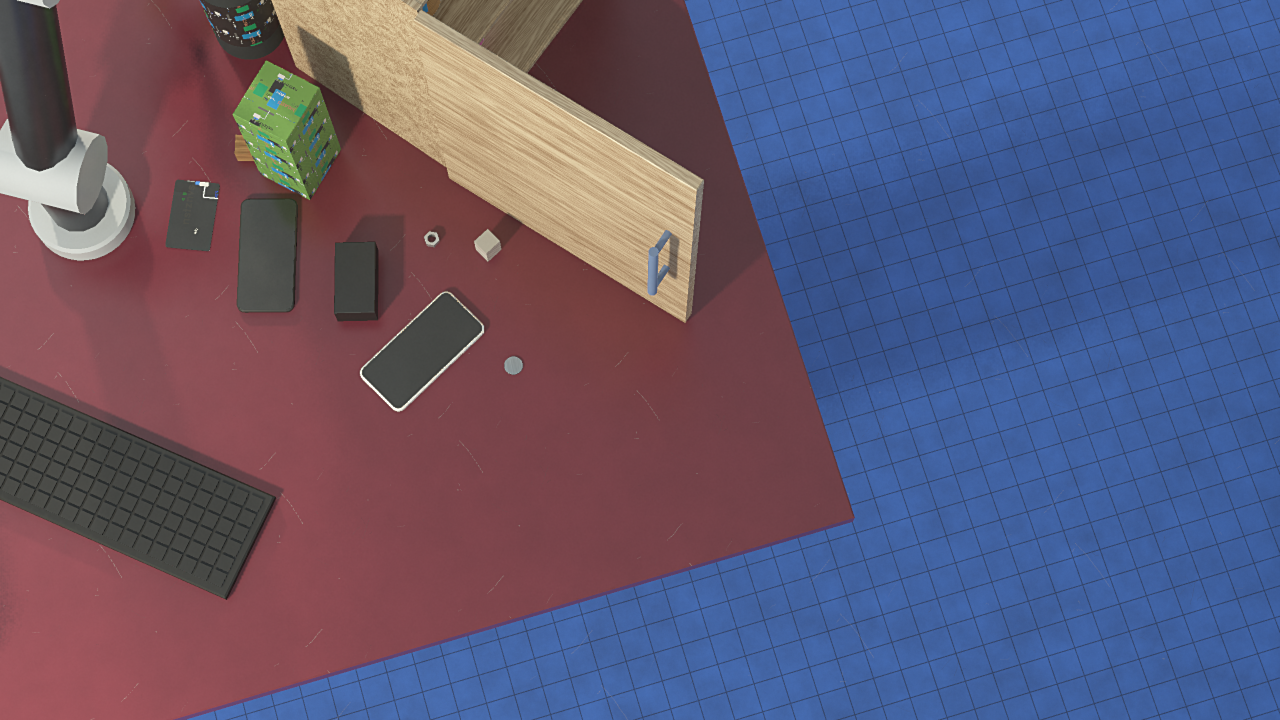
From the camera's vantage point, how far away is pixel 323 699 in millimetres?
3378

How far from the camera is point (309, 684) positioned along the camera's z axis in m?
3.383

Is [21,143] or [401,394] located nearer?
[21,143]

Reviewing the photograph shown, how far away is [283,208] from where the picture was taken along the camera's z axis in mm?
2714

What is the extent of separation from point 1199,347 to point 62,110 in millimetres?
1858

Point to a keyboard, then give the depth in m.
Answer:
(126, 491), 2.618 m

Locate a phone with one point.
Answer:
(422, 351)

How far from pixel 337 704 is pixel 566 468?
0.907 metres

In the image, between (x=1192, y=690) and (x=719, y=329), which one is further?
(x=1192, y=690)

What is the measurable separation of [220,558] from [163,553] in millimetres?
66

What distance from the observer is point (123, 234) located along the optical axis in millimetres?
2696

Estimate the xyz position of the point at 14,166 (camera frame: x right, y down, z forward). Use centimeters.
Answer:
(-69.4, -21.5, 251.2)

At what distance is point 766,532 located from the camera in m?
2.623

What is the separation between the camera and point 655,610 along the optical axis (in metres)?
3.414

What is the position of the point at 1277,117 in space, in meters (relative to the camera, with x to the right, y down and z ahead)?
(1.021, -0.388, 3.624)

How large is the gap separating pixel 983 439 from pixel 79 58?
4.896 feet

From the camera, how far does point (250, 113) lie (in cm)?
254.0

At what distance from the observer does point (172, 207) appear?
107.15 inches
